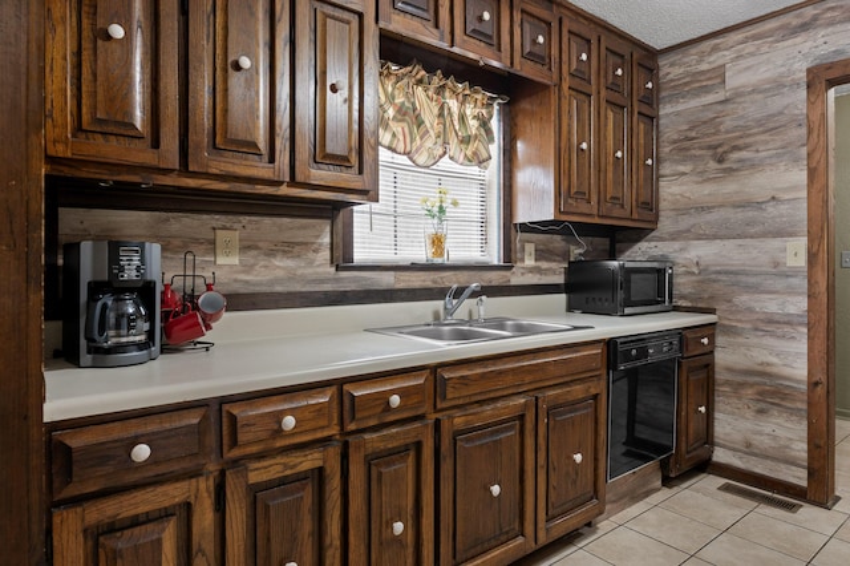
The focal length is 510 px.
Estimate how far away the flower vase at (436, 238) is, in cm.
246.5
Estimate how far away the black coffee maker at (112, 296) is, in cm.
132.6
